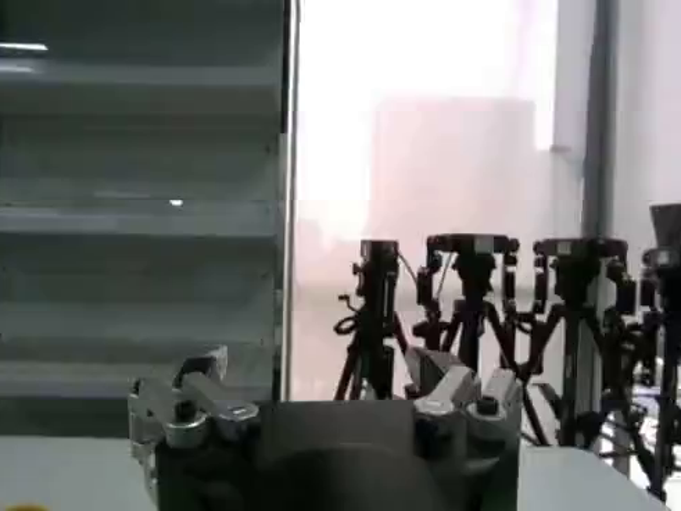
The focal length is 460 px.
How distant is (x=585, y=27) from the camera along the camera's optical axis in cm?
169.5

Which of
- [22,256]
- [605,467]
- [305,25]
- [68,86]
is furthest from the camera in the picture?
[305,25]

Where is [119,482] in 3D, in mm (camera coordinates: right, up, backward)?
(-229, -236, -456)

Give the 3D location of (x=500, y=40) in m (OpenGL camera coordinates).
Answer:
(0.557, 0.751, -1.657)

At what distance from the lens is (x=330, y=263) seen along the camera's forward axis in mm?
1507

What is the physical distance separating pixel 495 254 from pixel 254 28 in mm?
1002

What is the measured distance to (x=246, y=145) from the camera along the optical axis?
1.397m

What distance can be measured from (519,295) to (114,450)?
1.240m

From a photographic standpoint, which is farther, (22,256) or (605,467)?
(22,256)

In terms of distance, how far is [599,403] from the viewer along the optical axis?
1.194 metres

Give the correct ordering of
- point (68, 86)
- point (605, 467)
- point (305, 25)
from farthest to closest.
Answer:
1. point (305, 25)
2. point (68, 86)
3. point (605, 467)

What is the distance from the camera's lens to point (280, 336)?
2.984ft

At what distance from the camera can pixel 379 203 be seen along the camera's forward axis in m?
1.587

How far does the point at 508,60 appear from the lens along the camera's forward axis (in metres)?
1.662

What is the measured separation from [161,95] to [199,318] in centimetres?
62.8

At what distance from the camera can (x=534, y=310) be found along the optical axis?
137.6 cm

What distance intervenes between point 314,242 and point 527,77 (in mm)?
962

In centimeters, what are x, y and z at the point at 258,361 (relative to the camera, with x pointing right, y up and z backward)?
(-21.6, -27.8, -118.9)

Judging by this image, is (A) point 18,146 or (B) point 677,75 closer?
(A) point 18,146

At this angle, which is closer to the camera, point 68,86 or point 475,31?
point 68,86

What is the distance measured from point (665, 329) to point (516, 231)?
0.556m

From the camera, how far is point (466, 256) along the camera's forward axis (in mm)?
1212

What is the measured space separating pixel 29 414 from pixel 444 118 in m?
1.618
